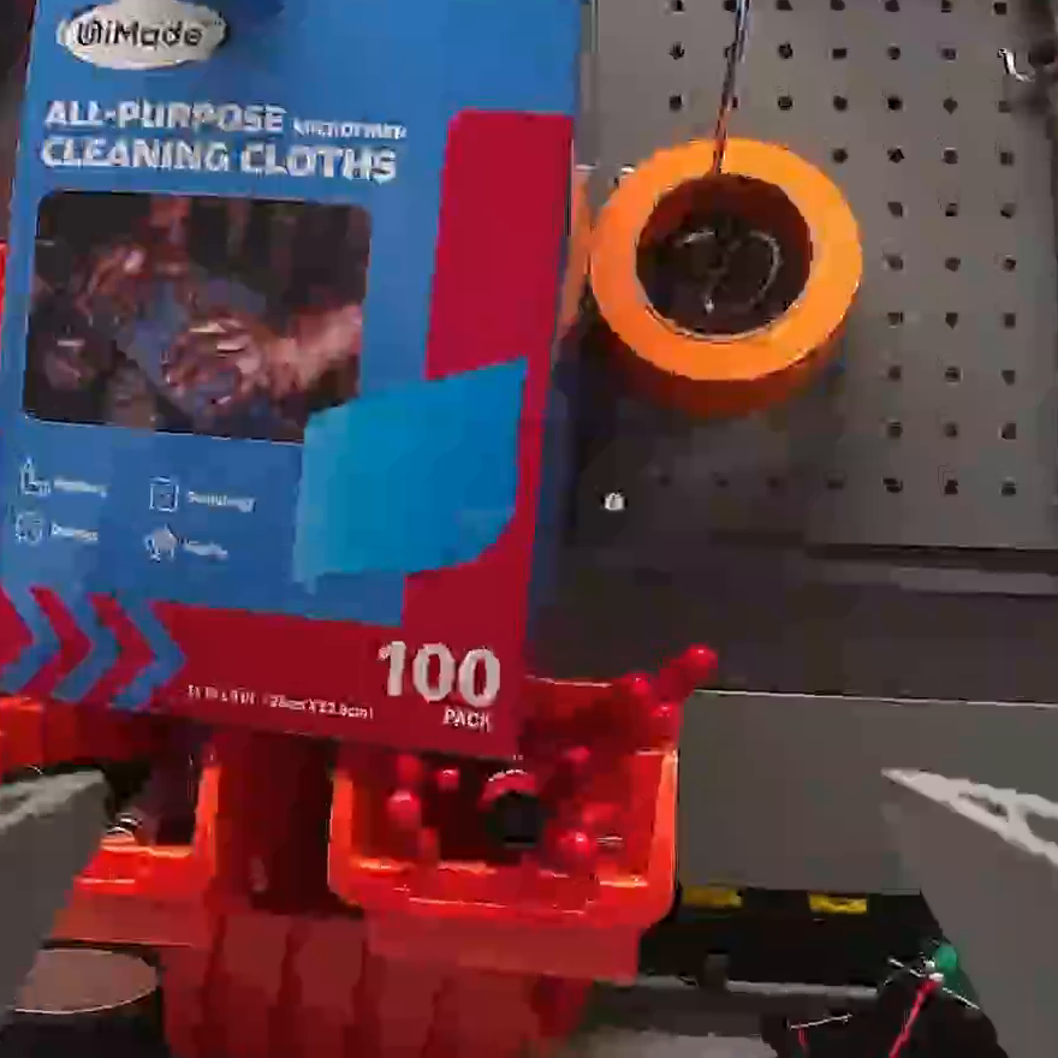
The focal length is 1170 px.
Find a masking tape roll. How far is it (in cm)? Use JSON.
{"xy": [735, 374], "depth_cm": 46.3}
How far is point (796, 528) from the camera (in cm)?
52.1
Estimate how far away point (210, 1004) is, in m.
0.441
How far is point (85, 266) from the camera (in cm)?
36.5
